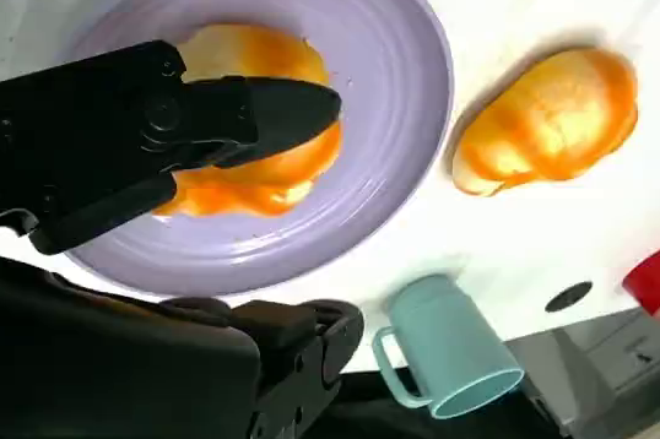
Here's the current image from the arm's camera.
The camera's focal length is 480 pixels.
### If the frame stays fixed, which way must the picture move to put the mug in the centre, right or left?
left

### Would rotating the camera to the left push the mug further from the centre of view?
yes

